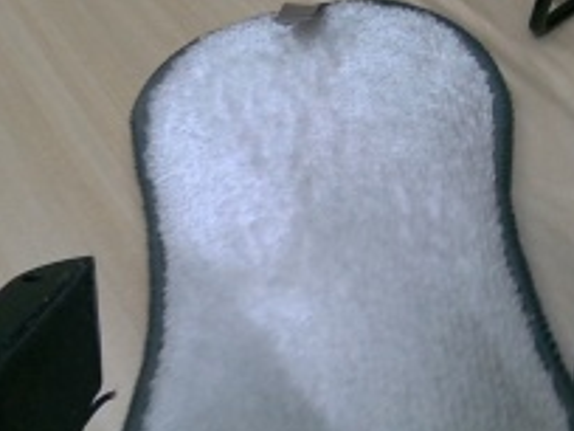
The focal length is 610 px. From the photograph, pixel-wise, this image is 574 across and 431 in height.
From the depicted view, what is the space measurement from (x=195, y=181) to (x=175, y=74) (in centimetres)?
4.0

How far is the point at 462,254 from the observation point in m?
0.150

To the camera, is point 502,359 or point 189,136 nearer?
point 502,359

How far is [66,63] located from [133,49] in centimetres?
2.3

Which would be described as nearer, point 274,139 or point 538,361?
point 538,361

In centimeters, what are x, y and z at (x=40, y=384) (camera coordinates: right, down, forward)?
(-3.1, 2.1, 7.6)

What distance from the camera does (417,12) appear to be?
0.611 feet

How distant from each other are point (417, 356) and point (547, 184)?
0.056m

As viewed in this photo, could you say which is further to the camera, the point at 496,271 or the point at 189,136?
the point at 189,136

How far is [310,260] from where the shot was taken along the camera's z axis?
154 millimetres

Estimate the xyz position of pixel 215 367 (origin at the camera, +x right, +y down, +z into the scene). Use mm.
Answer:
(-17, 36, 145)

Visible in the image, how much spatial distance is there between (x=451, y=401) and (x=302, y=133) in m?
0.081

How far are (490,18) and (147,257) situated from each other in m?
0.120

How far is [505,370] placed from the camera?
136 mm

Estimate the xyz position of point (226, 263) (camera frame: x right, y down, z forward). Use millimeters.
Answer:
(-16, 12, 157)

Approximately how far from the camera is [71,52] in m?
0.200

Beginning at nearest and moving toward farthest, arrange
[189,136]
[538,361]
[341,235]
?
[538,361] → [341,235] → [189,136]

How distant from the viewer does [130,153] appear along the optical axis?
17.8 cm

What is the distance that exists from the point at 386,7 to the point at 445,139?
51 mm

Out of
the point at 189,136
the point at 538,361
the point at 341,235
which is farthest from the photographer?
the point at 189,136

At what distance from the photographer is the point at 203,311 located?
0.498 feet

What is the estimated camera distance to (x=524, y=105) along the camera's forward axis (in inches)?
6.58

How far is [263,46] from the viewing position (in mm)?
189
